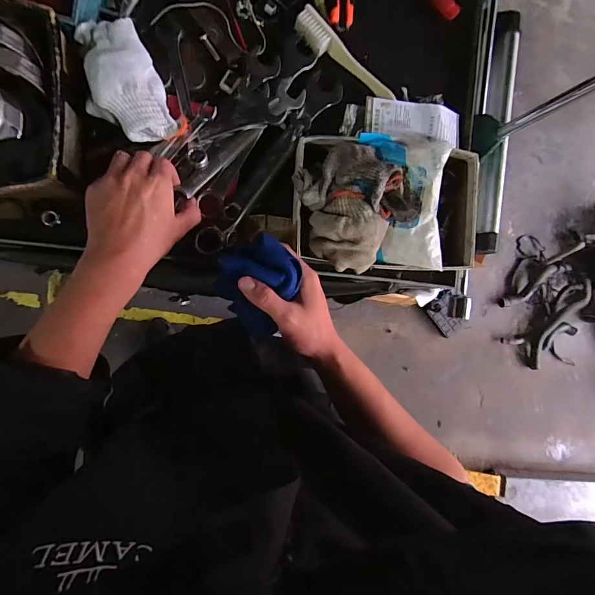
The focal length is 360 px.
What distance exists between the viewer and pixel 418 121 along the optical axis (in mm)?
465

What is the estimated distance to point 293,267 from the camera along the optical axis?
14.00 inches

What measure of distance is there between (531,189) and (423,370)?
93.2 cm

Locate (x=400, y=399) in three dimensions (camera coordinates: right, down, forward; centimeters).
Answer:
(44.7, 44.1, 156.4)

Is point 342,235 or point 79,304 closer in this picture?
point 79,304

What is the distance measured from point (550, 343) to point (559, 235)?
486mm

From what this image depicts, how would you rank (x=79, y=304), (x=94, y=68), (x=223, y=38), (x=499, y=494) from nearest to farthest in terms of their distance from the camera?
(x=79, y=304) → (x=94, y=68) → (x=223, y=38) → (x=499, y=494)

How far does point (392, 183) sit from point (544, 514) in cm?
175.5

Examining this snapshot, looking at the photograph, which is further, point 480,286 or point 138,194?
point 480,286

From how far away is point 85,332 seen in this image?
32.0cm

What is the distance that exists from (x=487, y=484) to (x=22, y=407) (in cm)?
168.0

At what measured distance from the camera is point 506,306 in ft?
5.143

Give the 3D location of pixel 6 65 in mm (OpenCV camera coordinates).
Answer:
(-263, -209, 326)

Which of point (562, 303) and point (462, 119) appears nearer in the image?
point (462, 119)

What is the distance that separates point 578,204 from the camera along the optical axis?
1.664m

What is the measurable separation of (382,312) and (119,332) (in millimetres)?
1045

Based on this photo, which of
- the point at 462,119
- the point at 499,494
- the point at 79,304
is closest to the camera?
the point at 79,304

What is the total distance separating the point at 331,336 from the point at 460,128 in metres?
0.344

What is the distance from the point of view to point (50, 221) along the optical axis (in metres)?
0.410

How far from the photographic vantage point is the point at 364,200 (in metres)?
0.387

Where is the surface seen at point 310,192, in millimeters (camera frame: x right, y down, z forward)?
(14, -116, 397)

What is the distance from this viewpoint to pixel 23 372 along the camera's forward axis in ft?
0.989

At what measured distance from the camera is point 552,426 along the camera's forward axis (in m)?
1.672
